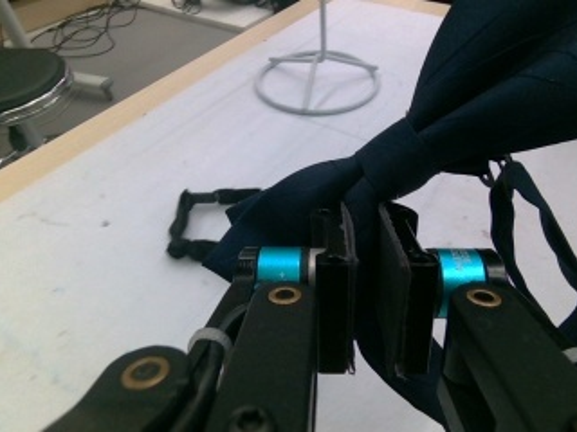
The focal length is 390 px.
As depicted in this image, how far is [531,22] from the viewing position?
8.0cm

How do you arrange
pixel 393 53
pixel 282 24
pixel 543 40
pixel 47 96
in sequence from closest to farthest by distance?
pixel 543 40 → pixel 393 53 → pixel 282 24 → pixel 47 96

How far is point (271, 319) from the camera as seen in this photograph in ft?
0.21

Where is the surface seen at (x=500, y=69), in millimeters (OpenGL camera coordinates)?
(49, 34, -85)

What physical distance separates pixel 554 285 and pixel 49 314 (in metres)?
0.32

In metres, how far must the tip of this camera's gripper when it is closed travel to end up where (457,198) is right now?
0.22

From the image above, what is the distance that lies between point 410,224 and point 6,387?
248 mm

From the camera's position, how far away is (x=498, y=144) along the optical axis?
86 mm

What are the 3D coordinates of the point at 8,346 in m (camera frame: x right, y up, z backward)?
(-0.165, -0.077, -0.246)

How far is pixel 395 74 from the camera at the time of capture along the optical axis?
0.43 metres

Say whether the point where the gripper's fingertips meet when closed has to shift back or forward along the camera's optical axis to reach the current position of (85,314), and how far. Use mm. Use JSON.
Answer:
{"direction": "forward", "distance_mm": 144}

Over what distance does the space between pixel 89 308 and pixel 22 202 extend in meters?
0.13

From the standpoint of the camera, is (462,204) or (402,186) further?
(462,204)

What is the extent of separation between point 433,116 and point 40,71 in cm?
114.3

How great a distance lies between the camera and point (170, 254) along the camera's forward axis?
274 mm

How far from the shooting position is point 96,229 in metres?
0.31

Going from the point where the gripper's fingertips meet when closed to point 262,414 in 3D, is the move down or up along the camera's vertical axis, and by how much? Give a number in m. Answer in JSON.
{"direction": "down", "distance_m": 0.016}

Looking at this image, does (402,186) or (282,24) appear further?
(282,24)

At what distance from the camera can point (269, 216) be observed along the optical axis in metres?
0.10

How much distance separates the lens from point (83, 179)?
347 mm

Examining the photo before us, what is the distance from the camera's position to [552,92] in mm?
78

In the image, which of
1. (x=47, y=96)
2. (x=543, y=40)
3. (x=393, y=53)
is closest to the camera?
(x=543, y=40)

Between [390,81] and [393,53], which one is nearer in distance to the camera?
[390,81]

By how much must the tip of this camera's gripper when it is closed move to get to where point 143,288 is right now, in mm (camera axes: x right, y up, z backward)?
(-114, -40, -153)

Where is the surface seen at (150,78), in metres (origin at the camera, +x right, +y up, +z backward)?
(-0.611, 0.617, -1.802)

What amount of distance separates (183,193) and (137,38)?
2.13m

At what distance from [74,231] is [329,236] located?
0.912 ft
